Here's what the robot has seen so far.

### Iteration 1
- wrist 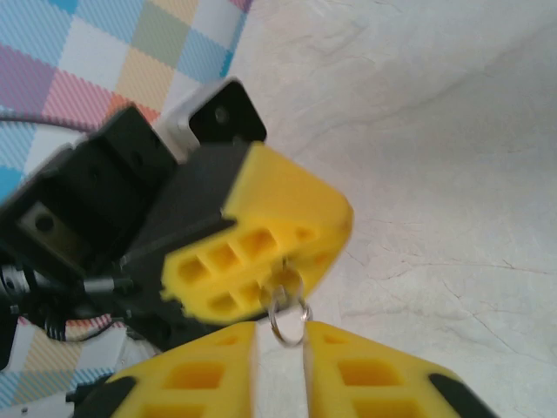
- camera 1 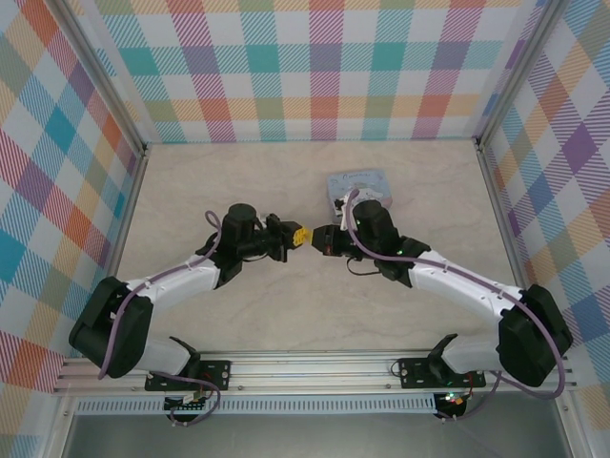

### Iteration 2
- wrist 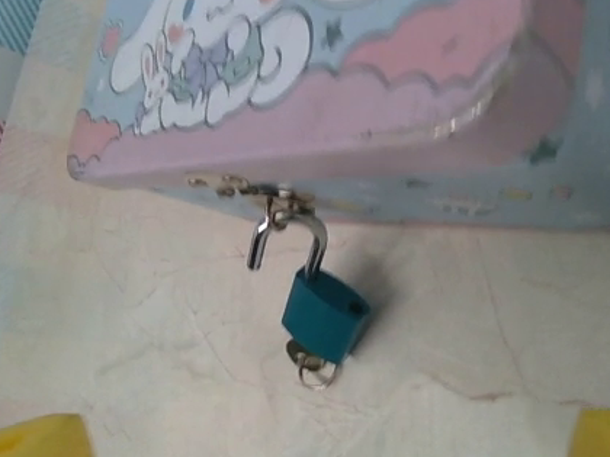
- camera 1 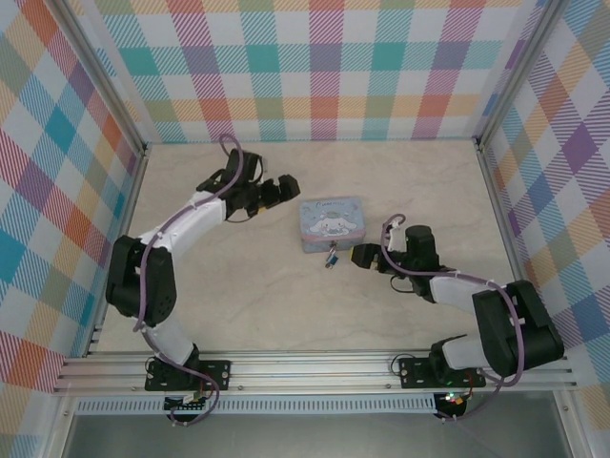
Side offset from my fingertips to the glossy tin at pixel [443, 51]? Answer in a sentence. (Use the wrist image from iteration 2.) The arm's lateral step to align the jaws with the glossy tin at pixel [443, 51] is 0.7 in to the right.
